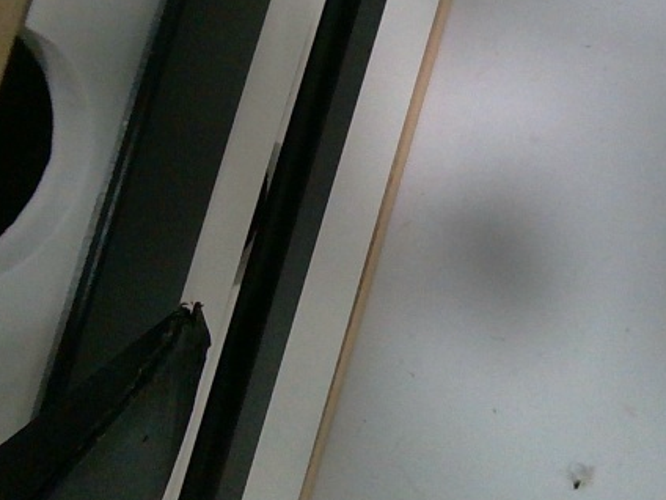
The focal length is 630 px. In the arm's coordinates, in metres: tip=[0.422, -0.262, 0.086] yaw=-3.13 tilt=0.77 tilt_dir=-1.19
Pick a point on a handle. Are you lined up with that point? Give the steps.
Handle: pixel (314, 109)
Going straight down, the gripper lands at: (540, 303)
Error right in the picture ≈ -0.025 m
Error up in the picture ≈ 0.035 m
Picture right, in the arm's axes = (cos(yaw), sin(yaw)) = (cos(-3.13), sin(-3.13)) = (-1.000, -0.012)
Picture up, in the arm's axes = (-sin(yaw), cos(yaw)) = (0.012, -1.000)
Move = error right · picture right + error up · picture up = -0.025 · (-1.000, -0.012) + 0.035 · (0.012, -1.000) = (0.025, -0.035) m
Target = tip + move = (0.422, -0.262) + (0.025, -0.035) = (0.447, -0.297) m
Distance to move = √(0.025² + (-0.035)²) = 0.043 m
Lined up (within 0.02 m)? 0.043 ≥ 0.02, so no
